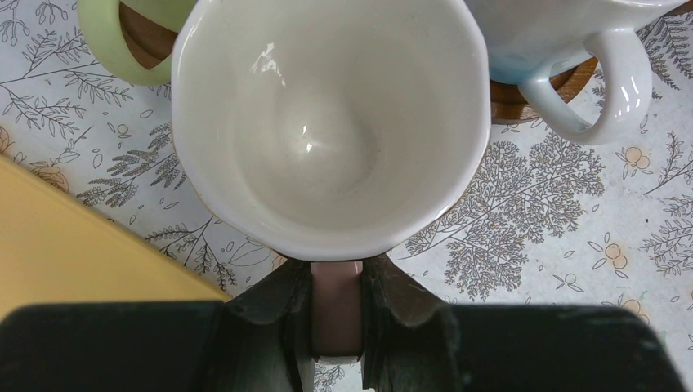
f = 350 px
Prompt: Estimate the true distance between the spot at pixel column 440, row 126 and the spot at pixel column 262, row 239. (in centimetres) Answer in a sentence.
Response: A straight line from the spot at pixel column 440, row 126 to the spot at pixel column 262, row 239 would be 6.0 centimetres long.

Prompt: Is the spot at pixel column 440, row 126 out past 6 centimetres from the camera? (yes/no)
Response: Yes

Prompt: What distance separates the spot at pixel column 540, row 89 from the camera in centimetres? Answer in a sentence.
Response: The spot at pixel column 540, row 89 appears at a camera distance of 17.9 centimetres.

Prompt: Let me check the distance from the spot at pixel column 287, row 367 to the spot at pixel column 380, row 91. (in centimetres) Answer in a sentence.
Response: The spot at pixel column 287, row 367 and the spot at pixel column 380, row 91 are 9.3 centimetres apart.

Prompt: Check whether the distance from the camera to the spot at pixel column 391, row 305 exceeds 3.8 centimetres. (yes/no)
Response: Yes

